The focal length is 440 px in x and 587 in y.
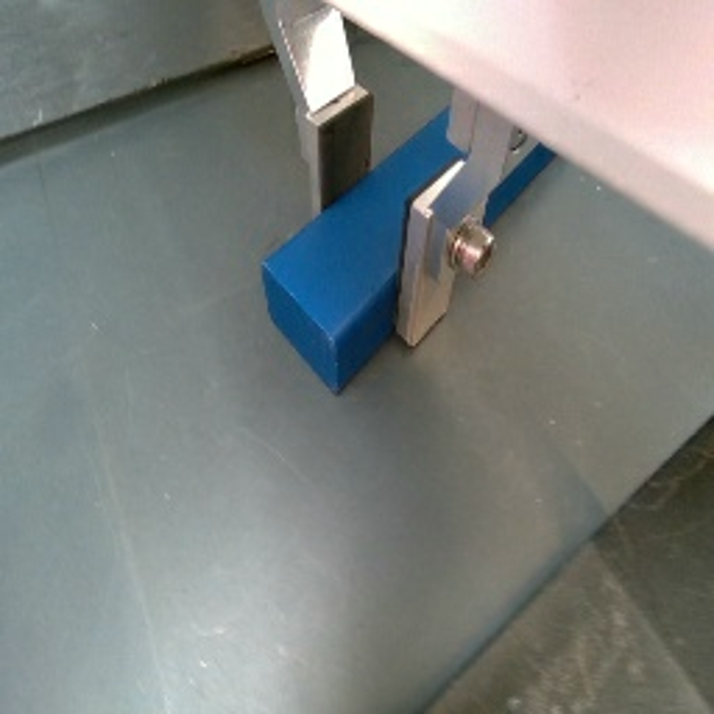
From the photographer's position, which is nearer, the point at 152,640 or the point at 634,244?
the point at 152,640

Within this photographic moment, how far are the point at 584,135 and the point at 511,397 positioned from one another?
81 mm

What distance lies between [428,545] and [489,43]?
0.286 feet

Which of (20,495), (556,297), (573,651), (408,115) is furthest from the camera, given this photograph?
(408,115)

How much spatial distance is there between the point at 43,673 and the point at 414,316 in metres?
0.119

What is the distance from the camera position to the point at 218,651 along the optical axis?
103mm

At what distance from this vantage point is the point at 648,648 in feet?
0.320

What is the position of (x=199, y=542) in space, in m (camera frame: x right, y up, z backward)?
(-0.039, -0.036, -0.114)

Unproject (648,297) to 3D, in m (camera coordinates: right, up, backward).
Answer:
(0.106, 0.017, -0.153)

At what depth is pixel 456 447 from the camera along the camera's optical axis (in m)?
0.127

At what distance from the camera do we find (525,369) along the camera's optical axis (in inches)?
5.46

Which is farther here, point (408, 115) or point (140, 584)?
point (408, 115)

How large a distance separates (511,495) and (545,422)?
22 millimetres

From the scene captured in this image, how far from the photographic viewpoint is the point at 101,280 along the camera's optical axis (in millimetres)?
154

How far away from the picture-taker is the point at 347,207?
15.2cm

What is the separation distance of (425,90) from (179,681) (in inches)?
7.95

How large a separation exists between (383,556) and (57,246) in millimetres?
145

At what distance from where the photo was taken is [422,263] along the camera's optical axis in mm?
124

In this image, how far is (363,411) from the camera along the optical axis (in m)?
0.132

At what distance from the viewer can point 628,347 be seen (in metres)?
0.143

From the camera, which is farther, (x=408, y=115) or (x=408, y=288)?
(x=408, y=115)

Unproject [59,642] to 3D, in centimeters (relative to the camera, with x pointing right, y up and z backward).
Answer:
(-6.9, -5.1, -10.3)

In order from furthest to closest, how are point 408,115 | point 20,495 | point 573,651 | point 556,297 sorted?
point 408,115
point 556,297
point 20,495
point 573,651
